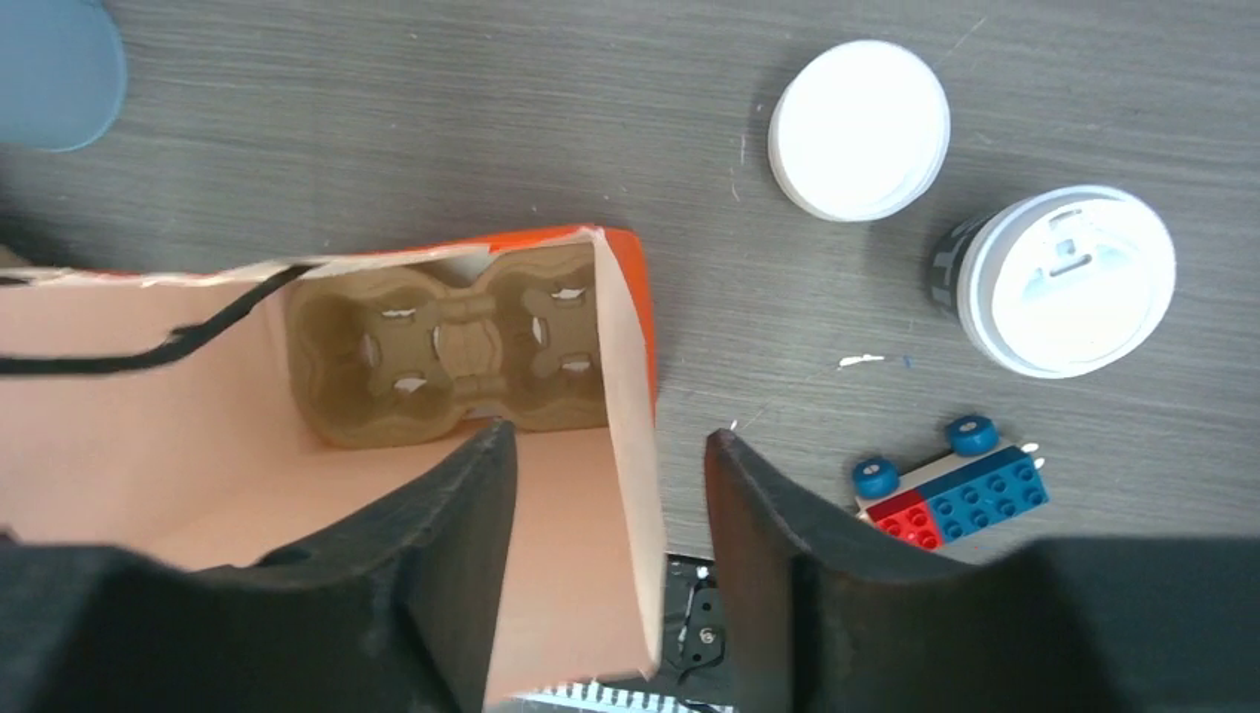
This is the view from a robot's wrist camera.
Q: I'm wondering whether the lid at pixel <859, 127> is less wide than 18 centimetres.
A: Yes.
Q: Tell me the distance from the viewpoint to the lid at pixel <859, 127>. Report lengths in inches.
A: That's 13.7 inches.
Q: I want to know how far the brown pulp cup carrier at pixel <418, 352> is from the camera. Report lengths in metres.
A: It's 0.396 metres away.
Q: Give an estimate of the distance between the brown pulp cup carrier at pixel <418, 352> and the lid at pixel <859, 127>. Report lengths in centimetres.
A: Roughly 28.7 centimetres in a straight line.
